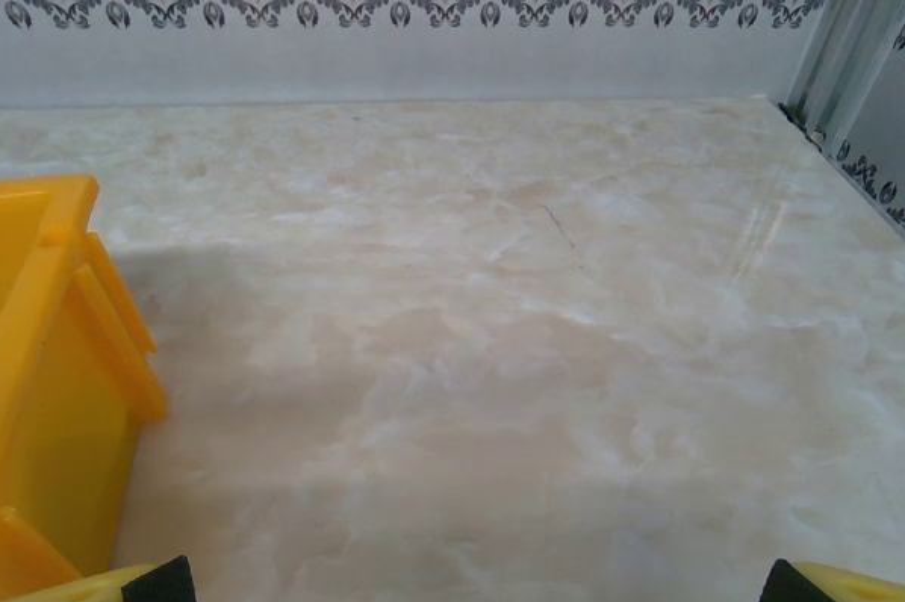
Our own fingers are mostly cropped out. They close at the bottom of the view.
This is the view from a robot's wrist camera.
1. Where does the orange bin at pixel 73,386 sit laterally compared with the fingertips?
left 10.9 centimetres
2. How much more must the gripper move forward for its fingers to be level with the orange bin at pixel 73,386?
7.5 centimetres
